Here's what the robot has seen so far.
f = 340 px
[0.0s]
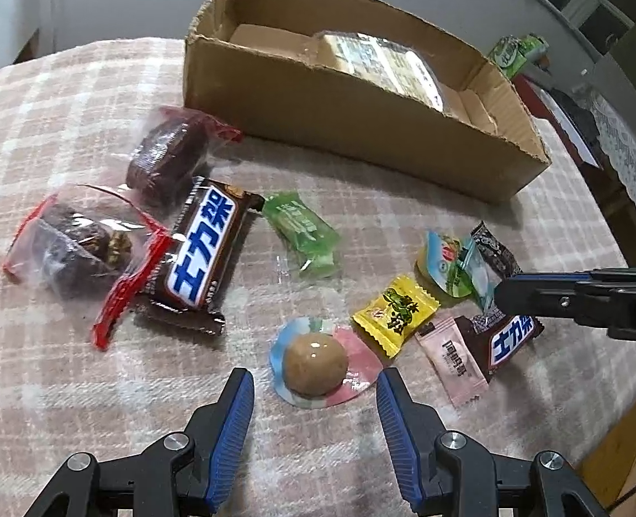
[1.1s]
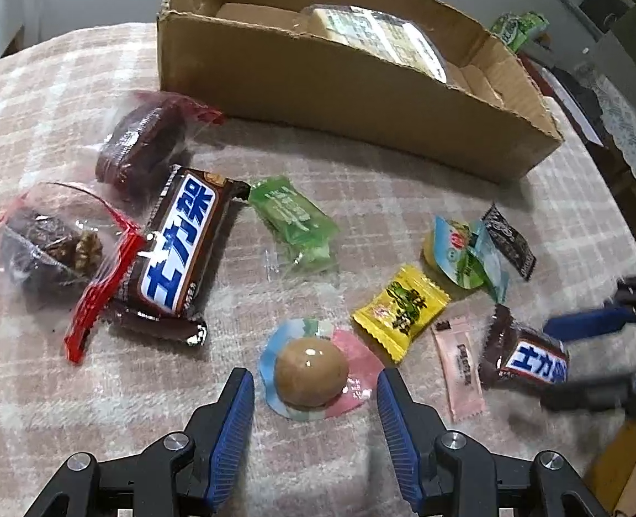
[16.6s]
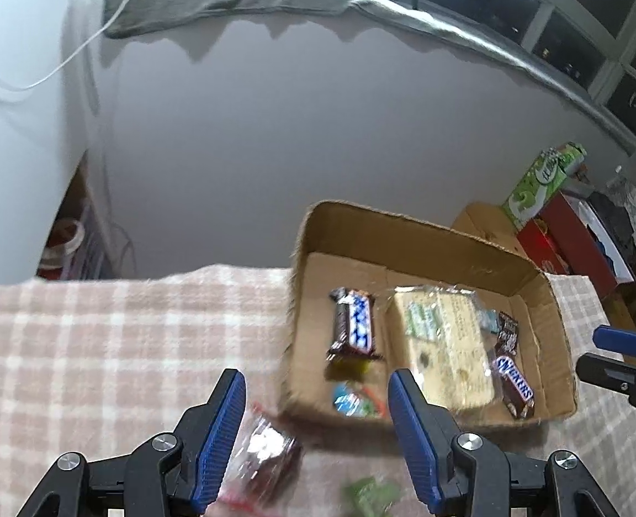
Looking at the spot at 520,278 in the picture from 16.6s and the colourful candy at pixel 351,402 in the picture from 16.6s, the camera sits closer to the colourful candy at pixel 351,402 in the picture from 16.6s.
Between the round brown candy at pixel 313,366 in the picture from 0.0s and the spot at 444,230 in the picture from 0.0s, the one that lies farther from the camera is the spot at 444,230 in the picture from 0.0s.
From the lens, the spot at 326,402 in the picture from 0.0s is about 13.9 cm away.
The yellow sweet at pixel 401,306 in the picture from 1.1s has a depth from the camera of 14.3 cm.
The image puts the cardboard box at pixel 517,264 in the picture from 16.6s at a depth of 31.3 cm.
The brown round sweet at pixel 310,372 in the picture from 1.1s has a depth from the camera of 11.7 cm.
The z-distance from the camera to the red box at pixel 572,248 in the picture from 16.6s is 70.7 cm.
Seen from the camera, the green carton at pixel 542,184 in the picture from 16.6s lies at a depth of 78.9 cm.
